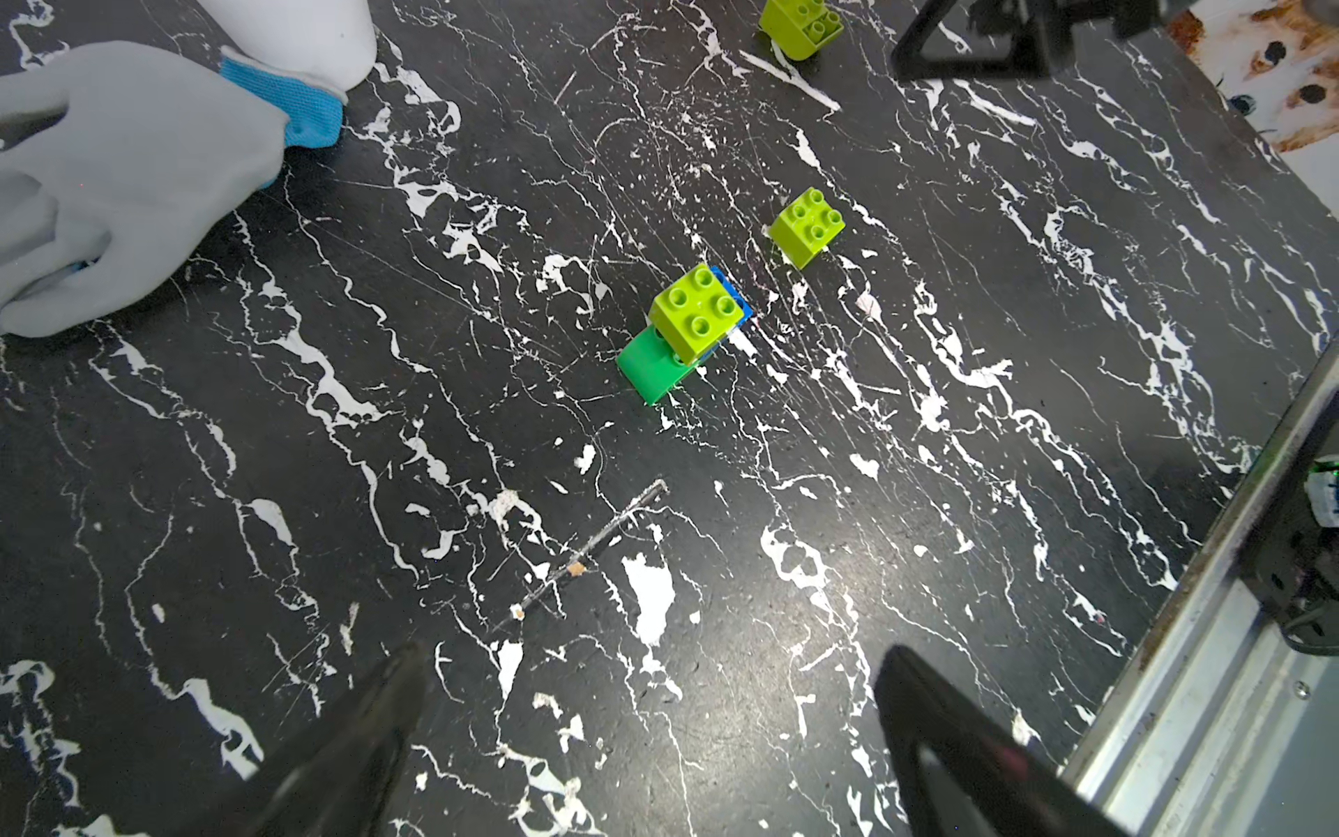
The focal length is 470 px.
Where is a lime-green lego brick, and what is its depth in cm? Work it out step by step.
Position in the image: (694, 309)
Endpoints: (665, 338), (725, 288)
Apparent span = √((725 − 665)² + (338 − 288)²) = 78 px
Real span ≈ 3.6 cm
Distance from the camera = focal length × real span / apparent span = 470 × 3.6 / 78 = 21.7 cm
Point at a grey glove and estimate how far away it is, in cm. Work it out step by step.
Position in the image: (164, 144)
Endpoints: (144, 46), (144, 295)
Apparent span = 295 − 46 = 249 px
Real span ≈ 11.3 cm
Distance from the camera = focal length × real span / apparent span = 470 × 11.3 / 249 = 21.3 cm
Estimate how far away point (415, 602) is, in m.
0.223
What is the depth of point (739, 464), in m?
0.264
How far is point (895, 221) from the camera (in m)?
0.319
